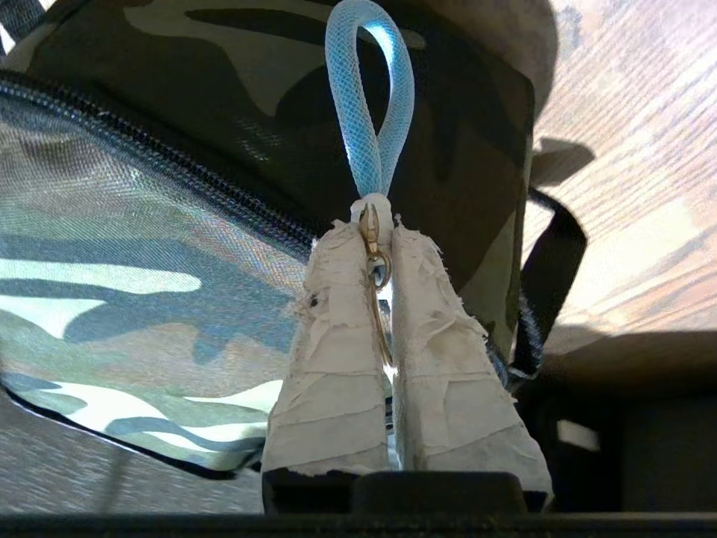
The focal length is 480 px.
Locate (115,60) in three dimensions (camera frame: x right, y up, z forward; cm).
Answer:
(-7.4, 6.3, 14.2)

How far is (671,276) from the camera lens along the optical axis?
1.224ft

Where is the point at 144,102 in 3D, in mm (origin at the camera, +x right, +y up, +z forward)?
(-63, 49, 138)

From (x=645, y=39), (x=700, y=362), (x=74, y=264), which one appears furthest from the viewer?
(x=700, y=362)

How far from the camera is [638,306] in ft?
1.329

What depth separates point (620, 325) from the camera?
42.6cm

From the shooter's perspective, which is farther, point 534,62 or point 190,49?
point 534,62

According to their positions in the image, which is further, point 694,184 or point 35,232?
point 694,184

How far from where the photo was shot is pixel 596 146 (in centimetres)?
30.3

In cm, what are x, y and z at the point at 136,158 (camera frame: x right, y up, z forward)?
(-6.3, 3.2, 13.4)

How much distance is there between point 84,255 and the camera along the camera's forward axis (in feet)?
0.578

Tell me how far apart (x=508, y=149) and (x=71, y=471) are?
686 millimetres

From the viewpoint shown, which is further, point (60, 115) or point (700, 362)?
point (700, 362)

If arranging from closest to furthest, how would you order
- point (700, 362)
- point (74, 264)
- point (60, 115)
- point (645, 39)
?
point (60, 115)
point (74, 264)
point (645, 39)
point (700, 362)

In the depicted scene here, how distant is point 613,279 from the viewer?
0.387 metres

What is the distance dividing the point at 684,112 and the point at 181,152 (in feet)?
0.921

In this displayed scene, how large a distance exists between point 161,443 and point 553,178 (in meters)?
0.326

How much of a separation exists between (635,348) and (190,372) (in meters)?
0.394

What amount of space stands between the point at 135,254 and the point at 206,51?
0.245 feet

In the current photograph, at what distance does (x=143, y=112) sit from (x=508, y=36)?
0.664 ft

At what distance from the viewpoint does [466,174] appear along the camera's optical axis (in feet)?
0.667

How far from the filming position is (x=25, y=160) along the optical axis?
0.470 ft

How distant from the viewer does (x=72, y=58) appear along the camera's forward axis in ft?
0.453
